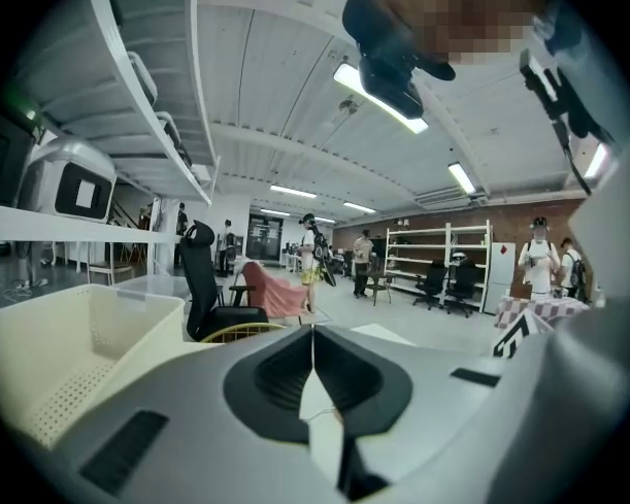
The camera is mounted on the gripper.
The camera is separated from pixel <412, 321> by 2.3 m.
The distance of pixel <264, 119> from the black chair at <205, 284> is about 2.3 m.
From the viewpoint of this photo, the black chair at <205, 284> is 1.0 m away.
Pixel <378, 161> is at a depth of 2.7 m.
